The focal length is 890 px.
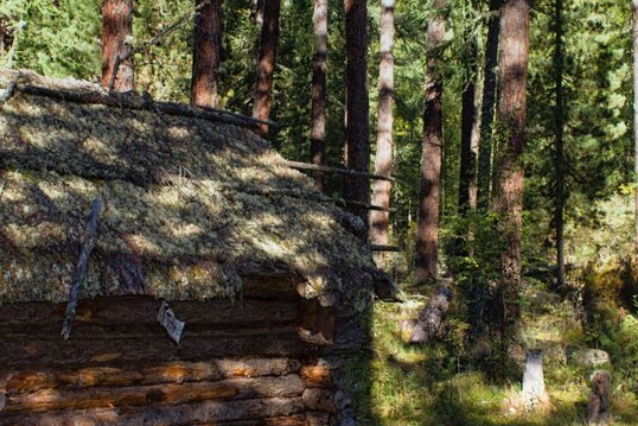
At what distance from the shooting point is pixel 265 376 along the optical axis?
10212 millimetres

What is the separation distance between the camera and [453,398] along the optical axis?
15607 mm

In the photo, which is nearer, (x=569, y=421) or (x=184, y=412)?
(x=184, y=412)

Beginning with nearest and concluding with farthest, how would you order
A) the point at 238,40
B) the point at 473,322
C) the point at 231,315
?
the point at 231,315, the point at 473,322, the point at 238,40

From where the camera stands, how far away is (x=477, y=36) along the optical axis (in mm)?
19741

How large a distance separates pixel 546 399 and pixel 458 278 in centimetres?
299

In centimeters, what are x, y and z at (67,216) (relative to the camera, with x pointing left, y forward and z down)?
(238, 838, 3)

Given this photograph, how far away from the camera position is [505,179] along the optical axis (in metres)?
15.9

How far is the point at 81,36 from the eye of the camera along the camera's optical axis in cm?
2599

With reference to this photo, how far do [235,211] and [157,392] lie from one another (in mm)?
2135

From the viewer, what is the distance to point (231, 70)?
30725 mm

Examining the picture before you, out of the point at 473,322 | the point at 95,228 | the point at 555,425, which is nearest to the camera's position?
the point at 95,228

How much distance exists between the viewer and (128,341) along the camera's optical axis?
9.18 m

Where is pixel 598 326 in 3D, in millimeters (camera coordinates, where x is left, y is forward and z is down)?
(-6442, 20573, 2626)

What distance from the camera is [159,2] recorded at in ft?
92.3

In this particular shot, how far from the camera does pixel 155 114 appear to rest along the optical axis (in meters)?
11.1

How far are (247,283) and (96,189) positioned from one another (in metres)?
1.96

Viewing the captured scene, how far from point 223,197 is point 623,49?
3065cm

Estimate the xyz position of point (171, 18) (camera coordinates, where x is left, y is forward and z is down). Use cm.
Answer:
(479, 2883, -631)

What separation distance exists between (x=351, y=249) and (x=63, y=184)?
339 centimetres

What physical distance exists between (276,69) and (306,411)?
18359 millimetres

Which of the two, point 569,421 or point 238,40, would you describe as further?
point 238,40
